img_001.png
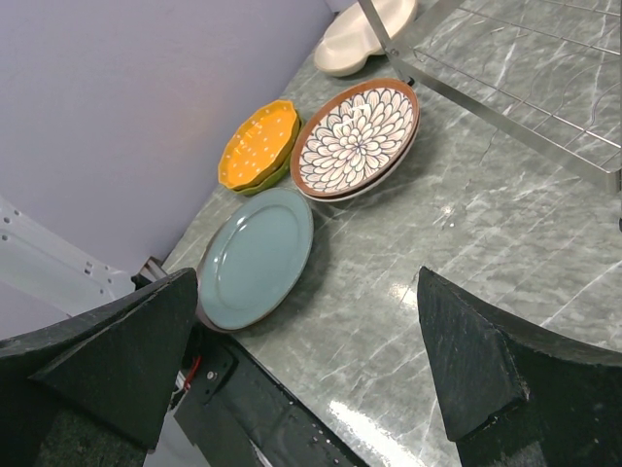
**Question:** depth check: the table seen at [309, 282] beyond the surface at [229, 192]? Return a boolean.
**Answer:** False

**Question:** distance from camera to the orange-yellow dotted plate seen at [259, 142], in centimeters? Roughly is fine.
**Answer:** 73

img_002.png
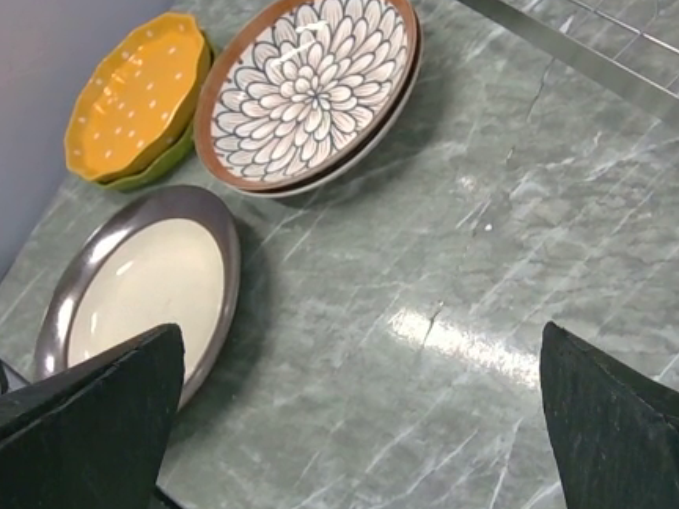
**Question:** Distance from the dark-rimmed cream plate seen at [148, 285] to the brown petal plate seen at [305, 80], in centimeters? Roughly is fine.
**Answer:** 22

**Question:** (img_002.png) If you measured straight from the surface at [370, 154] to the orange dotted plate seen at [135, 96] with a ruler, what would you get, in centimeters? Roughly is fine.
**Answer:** 31

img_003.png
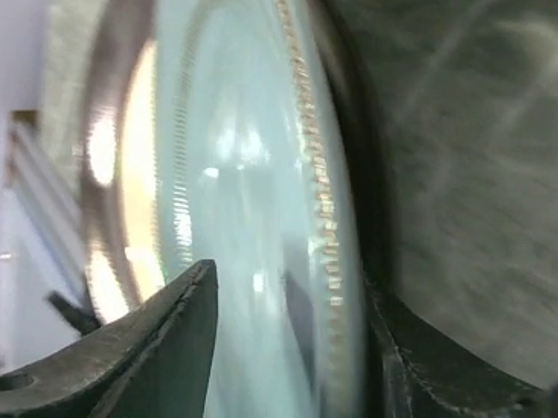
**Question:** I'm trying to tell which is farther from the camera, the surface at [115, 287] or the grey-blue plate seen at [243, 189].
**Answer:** surface at [115, 287]

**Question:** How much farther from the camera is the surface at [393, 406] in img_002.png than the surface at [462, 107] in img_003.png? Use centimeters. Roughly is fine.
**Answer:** 21

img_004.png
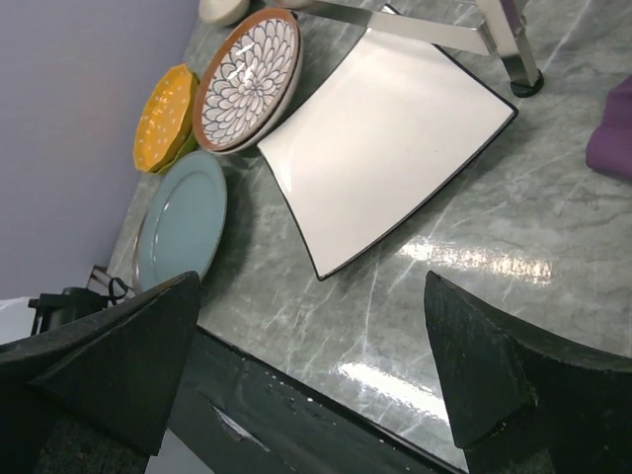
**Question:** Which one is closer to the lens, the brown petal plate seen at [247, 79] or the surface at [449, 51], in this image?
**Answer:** surface at [449, 51]

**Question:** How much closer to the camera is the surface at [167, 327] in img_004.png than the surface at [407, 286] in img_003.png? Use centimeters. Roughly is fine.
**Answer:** 8

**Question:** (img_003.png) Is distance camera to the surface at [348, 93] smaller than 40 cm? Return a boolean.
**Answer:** True

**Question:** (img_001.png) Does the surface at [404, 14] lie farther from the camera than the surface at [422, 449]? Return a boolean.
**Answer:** True

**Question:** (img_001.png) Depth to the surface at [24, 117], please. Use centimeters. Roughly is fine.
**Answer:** 60

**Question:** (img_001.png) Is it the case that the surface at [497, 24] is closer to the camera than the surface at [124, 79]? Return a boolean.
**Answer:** True

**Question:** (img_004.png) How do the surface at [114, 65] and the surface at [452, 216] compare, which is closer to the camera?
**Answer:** surface at [452, 216]

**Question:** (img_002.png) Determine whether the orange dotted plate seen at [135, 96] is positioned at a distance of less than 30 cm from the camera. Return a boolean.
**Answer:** False

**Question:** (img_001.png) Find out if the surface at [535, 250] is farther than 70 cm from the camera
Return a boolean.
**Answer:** False

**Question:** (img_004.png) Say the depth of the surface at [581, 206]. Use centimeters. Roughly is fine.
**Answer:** 26

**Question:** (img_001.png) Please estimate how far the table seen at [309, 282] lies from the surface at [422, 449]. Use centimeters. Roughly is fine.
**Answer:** 24

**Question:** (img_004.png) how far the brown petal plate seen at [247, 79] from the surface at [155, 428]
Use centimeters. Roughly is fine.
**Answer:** 52

